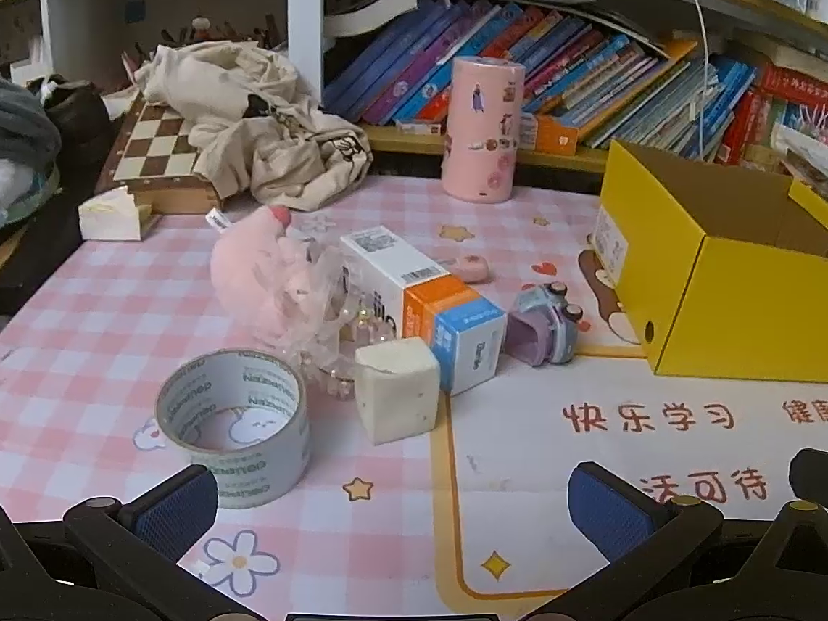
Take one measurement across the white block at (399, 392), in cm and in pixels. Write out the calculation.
Real size ≈ 5.9 cm
Opposite edges: (387, 340), (410, 436)
Apparent size = √((410 − 387)² + (436 − 340)²) = 99 px
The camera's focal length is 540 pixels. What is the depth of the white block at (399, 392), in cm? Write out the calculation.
Distance = focal length × real size ÷ apparent size = 540 × 5.9 ÷ 99 = 32.2 cm
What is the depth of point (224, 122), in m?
0.530
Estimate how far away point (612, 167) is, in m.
0.471
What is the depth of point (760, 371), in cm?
36.4
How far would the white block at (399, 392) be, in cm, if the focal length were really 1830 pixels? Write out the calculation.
Distance = focal length × real size ÷ apparent size = 1830 × 5.9 ÷ 99 = 109.1 cm
